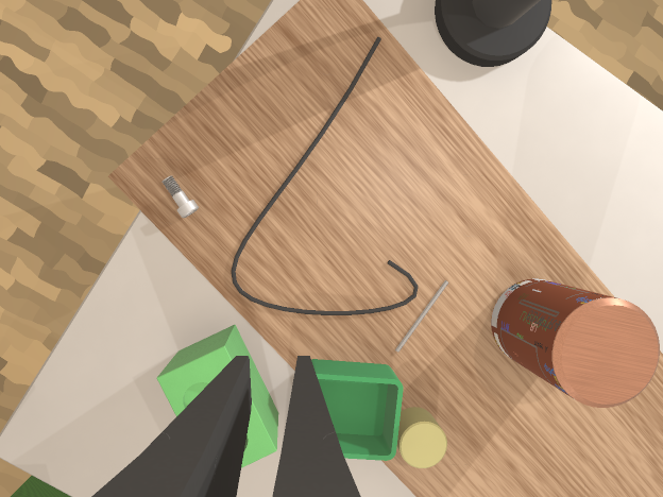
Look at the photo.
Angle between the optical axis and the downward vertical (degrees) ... 6
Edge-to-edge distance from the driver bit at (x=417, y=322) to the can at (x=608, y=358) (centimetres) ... 4
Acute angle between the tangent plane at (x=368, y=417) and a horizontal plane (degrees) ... 0
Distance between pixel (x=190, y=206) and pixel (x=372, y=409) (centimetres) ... 23
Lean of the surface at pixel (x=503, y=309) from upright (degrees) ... 0
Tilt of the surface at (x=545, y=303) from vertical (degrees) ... 0
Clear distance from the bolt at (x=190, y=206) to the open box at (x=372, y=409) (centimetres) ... 15
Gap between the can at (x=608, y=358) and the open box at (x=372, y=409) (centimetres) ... 9
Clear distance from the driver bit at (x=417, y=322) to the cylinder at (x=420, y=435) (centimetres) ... 5
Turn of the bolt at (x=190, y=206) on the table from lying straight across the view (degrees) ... 57
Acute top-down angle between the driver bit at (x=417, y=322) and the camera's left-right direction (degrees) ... 54
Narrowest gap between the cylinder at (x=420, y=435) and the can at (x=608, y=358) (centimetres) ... 8
